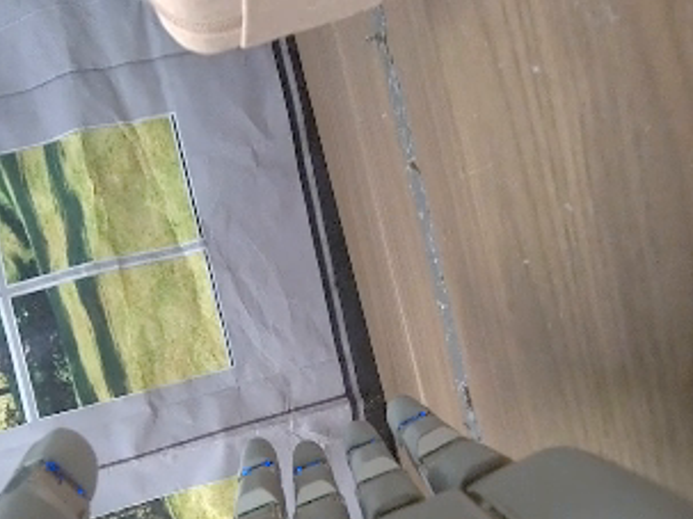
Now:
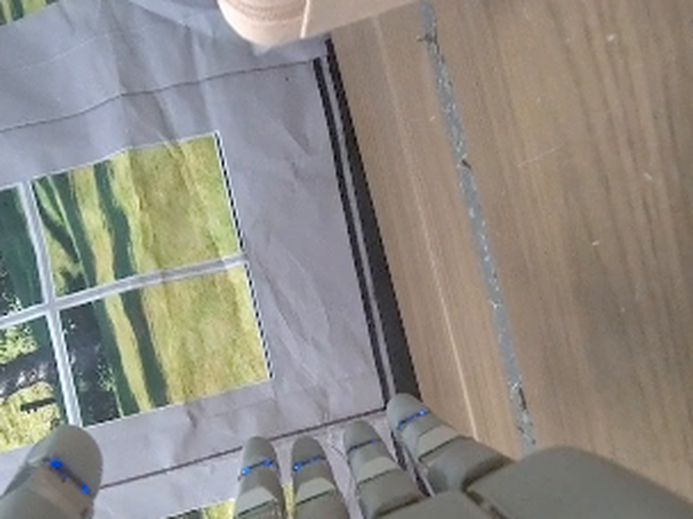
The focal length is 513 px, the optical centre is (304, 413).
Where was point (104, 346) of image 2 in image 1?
[59, 335]
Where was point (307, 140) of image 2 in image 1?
[267, 126]
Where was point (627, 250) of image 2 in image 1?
[553, 272]
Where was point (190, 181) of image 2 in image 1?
[147, 165]
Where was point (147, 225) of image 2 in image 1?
[102, 209]
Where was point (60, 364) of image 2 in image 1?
[14, 353]
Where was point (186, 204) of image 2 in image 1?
[142, 188]
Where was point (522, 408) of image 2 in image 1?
[468, 405]
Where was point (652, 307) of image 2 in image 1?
[575, 328]
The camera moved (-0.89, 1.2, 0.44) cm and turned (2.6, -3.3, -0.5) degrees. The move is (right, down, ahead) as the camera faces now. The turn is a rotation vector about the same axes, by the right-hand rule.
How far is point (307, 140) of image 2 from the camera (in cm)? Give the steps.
Same point in image 1: (267, 126)
Lens distortion: small, but non-square pixels can throw off triangulation
Estimated depth ≈ 51.7 cm
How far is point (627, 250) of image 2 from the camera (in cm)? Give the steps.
Same point in image 1: (553, 272)
Lens distortion: small, but non-square pixels can throw off triangulation
Estimated depth ≈ 15.3 cm
